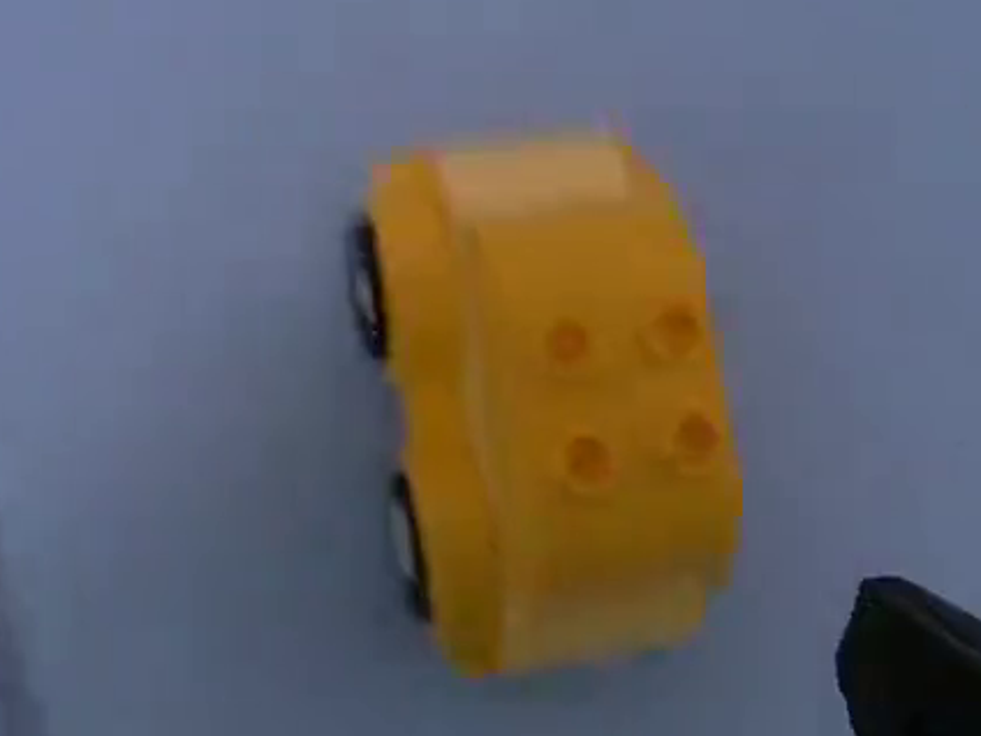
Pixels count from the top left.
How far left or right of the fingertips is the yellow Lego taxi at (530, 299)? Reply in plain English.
The lateral offset of the yellow Lego taxi at (530, 299) from the gripper fingertips is 1.6 cm right.

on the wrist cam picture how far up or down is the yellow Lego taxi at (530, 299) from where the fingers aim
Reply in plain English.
In the wrist view, the vertical jog that puts the tool tip in line with the yellow Lego taxi at (530, 299) is 1.8 cm up.

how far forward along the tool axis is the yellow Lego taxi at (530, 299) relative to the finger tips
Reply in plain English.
The yellow Lego taxi at (530, 299) lies ahead of the gripper tips, along the gripper axis, by 4.4 cm.

